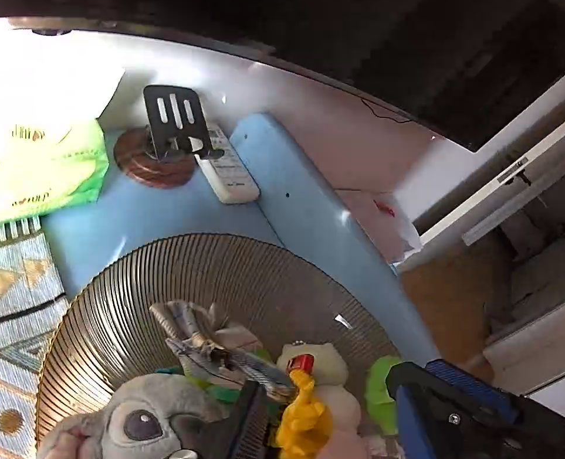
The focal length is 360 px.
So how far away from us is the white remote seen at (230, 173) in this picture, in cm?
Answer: 40.4
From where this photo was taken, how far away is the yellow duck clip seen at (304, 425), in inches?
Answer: 7.2
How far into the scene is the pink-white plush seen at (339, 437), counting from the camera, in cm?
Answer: 19.4
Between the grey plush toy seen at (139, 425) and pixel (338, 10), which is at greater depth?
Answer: pixel (338, 10)
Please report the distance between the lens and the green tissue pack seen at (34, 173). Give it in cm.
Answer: 21.3
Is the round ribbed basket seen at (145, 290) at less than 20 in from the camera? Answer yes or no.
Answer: Yes.
